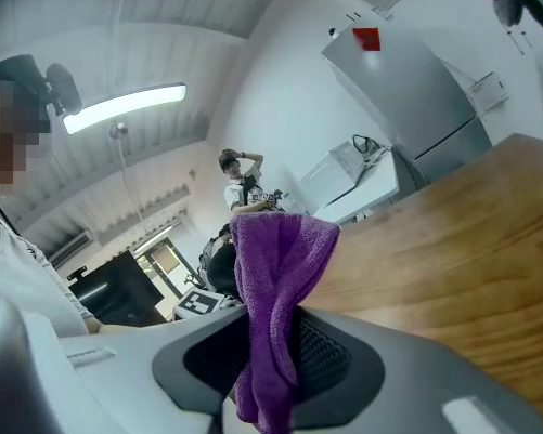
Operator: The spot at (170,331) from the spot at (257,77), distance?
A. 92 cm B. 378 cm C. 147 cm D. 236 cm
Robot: D.
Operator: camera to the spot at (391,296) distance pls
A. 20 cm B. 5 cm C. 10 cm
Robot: A.
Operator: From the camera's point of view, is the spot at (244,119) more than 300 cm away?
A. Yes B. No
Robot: B.
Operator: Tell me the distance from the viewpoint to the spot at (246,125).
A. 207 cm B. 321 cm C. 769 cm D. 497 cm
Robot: A.
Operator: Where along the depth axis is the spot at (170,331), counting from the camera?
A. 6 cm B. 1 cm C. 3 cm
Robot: A.
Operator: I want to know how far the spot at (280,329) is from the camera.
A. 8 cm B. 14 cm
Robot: A.
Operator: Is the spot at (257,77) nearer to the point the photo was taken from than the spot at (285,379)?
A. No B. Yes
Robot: A.
